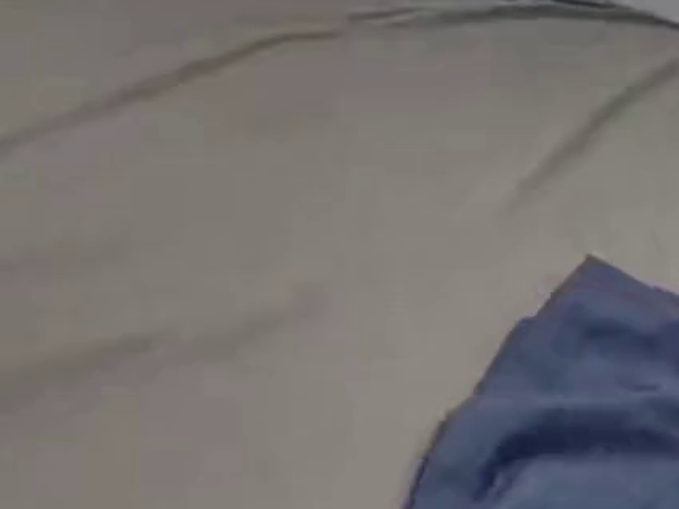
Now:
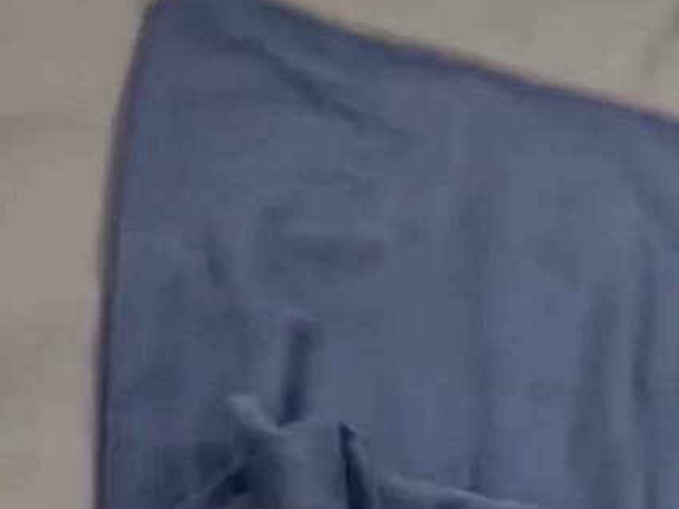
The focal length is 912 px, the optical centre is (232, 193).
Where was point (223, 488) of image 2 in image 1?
moved
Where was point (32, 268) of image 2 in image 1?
out of view
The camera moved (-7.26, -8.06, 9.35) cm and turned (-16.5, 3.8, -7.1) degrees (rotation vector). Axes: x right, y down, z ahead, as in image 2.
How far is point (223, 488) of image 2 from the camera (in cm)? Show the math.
Match in image 1: it moved, so can't triangulate
Depth by eye: about 23.4 cm
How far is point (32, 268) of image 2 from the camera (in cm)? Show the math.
Match in image 1: out of view, so can't triangulate
Depth by eye: about 28.4 cm
